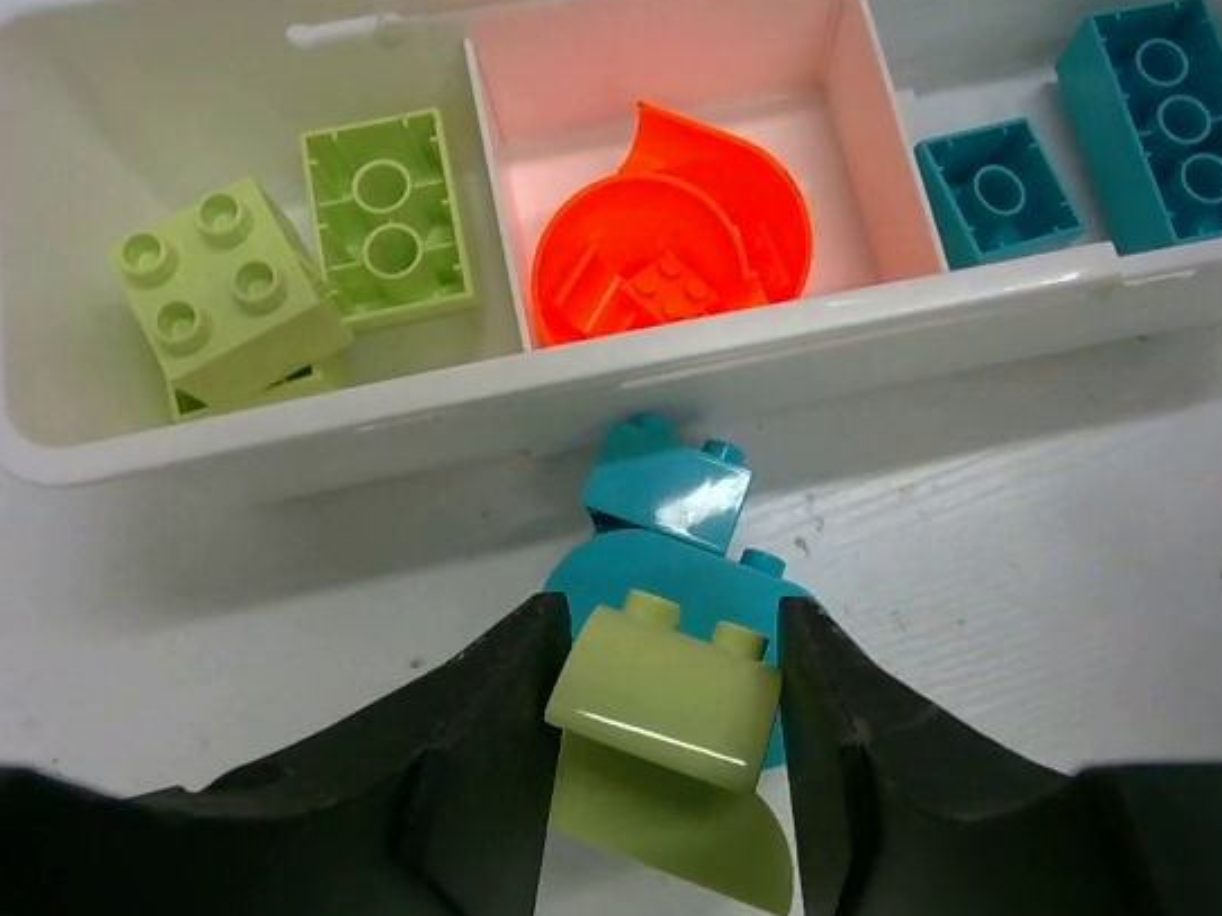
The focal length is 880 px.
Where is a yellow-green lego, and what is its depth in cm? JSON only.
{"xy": [228, 293], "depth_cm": 16.5}
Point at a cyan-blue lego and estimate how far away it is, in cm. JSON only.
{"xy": [1153, 91], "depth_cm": 21.0}
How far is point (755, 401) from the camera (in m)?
0.200
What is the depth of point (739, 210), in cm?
19.3
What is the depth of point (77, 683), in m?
0.195
